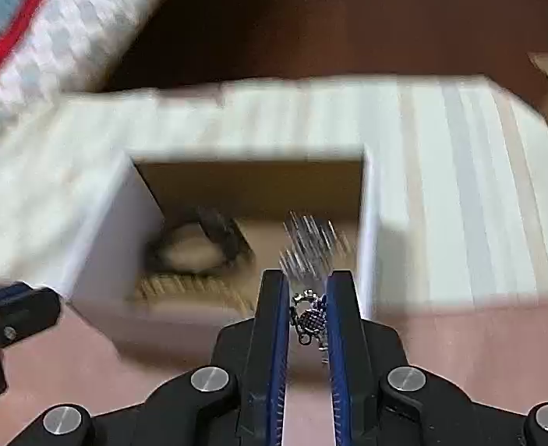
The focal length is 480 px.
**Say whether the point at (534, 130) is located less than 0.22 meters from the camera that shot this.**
no

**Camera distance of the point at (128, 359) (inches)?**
The camera is 12 inches from the point at (128, 359).

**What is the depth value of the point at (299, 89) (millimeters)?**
About 455 millimeters from the camera.

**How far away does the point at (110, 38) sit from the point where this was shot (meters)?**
0.70 meters from the camera.

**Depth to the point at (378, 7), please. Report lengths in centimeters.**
About 137 centimeters from the camera.

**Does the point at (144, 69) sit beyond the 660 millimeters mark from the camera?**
yes

